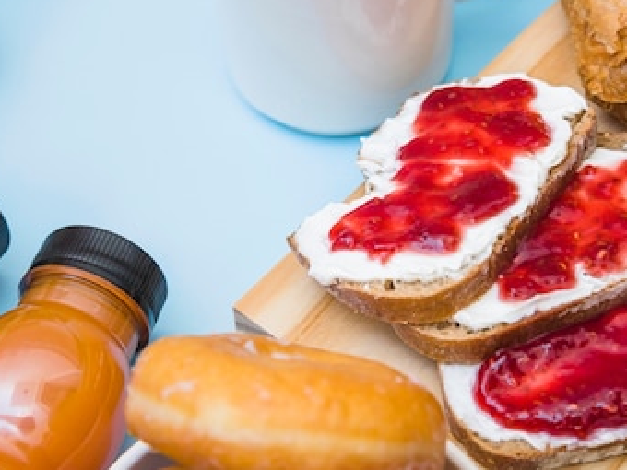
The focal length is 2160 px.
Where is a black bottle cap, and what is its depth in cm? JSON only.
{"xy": [107, 264], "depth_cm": 67.6}
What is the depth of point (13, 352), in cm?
65.2
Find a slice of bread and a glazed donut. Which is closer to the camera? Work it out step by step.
Slice of bread: at (447, 181), depth ~ 67.0 cm
Glazed donut: at (288, 419), depth ~ 55.2 cm
Compare the depths: 55.2 < 67.0
Closer to the camera: glazed donut
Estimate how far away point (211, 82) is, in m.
0.80
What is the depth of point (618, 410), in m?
0.64
